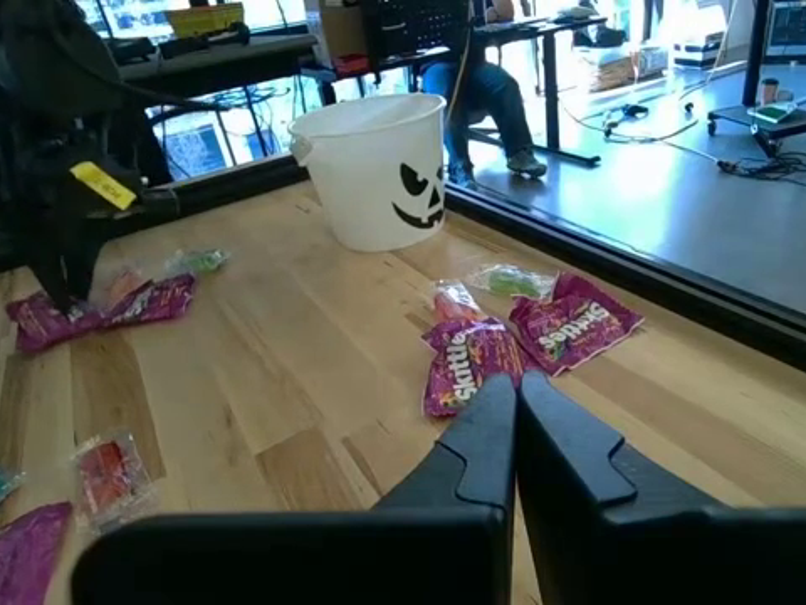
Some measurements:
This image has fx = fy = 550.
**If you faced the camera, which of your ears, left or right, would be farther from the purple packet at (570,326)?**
Right.

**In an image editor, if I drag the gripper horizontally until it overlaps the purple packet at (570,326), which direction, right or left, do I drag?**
Right.

